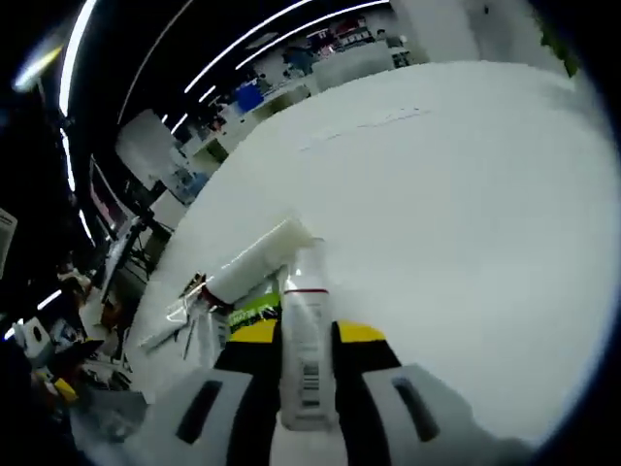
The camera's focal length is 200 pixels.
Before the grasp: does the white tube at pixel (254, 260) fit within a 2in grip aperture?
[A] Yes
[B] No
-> [A] Yes
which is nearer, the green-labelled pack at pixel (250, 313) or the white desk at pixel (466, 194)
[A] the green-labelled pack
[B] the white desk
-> [B] the white desk
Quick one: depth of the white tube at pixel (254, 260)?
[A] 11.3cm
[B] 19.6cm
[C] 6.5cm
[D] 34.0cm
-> [B] 19.6cm
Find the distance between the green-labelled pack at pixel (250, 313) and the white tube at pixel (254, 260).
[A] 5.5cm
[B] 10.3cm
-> [A] 5.5cm
